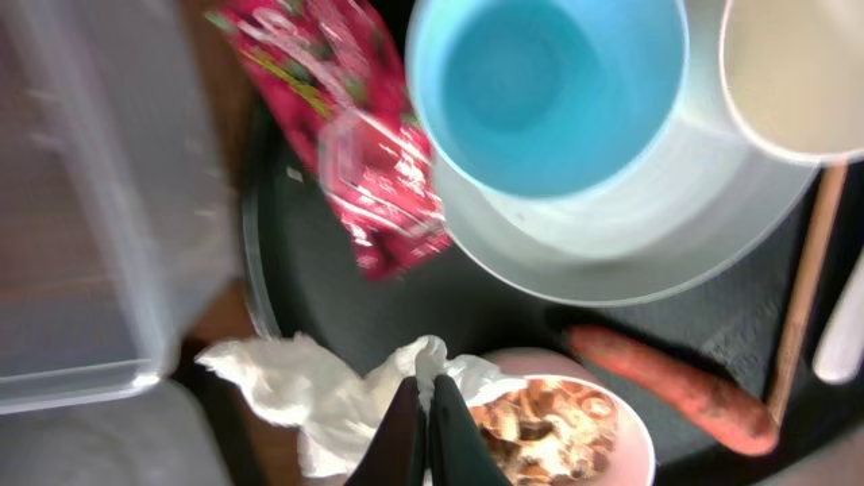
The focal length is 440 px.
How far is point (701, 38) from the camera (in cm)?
11.8
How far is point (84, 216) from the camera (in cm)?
23.3
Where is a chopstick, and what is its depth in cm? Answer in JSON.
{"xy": [832, 182], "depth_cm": 20.9}
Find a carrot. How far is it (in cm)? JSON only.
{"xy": [709, 400], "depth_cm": 22.7}
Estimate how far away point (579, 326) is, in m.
0.233
